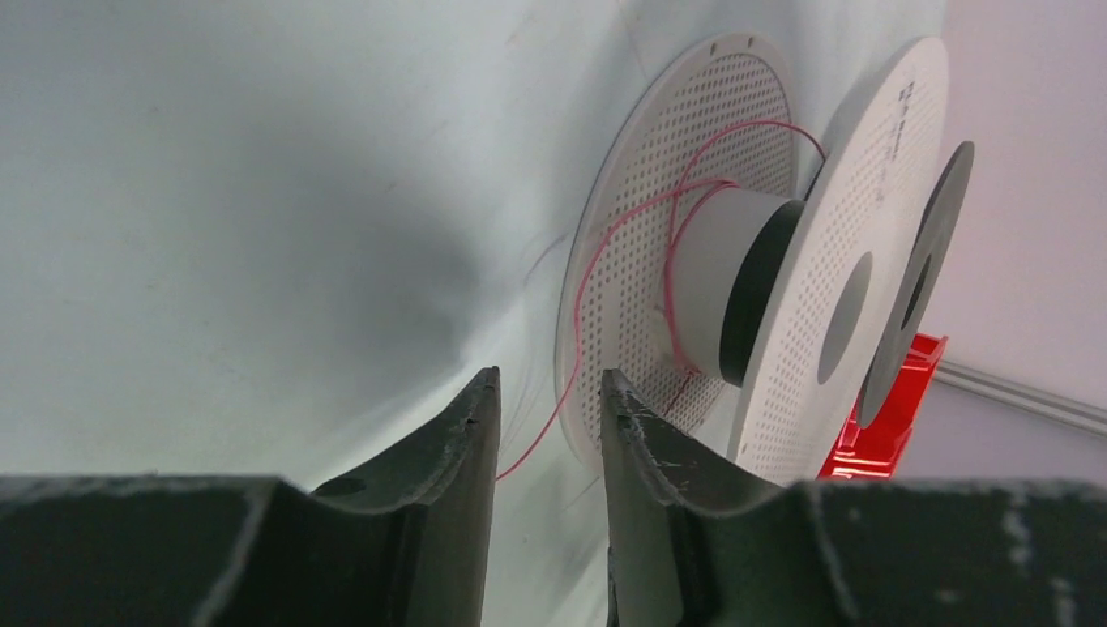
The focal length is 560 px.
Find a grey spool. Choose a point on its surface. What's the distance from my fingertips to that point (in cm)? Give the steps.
Where the fingertips would meet: at (551, 386), depth ~ 14.9 cm
Grey spool: at (947, 196), depth ~ 32.9 cm
Ahead = object depth - fingertip depth = 32.9 - 14.9 = 18.0 cm
Right of the fingertips ~ 23.2 cm
Down from the fingertips ~ -8.8 cm
Total distance = sqrt(ahead**2 + right**2 + down**2) = sqrt(18.0**2 + 23.2**2 + (-8.8)**2) = 30.7 cm
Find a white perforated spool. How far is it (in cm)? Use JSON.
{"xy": [721, 88], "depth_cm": 21.6}
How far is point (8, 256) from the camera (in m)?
0.08
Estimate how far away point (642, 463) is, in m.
0.09
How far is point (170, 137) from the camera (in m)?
0.09
